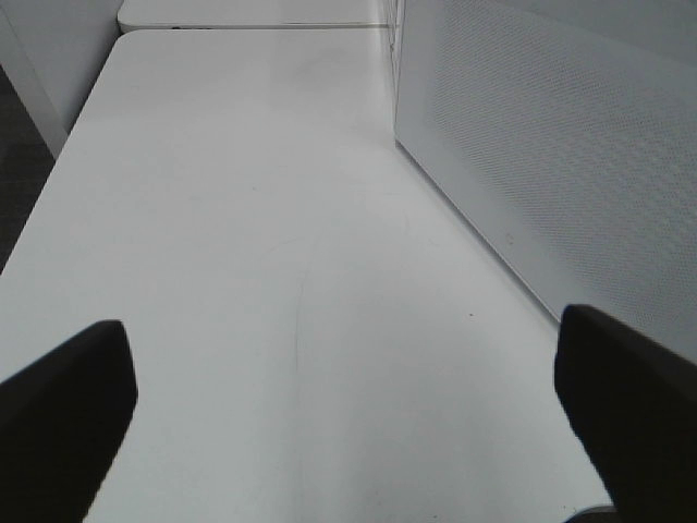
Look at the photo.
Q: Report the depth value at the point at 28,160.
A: 1770 mm
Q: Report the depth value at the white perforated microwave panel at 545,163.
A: 363 mm
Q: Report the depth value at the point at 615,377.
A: 101 mm
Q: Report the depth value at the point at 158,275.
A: 456 mm
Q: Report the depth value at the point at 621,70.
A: 284 mm
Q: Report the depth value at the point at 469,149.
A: 442 mm
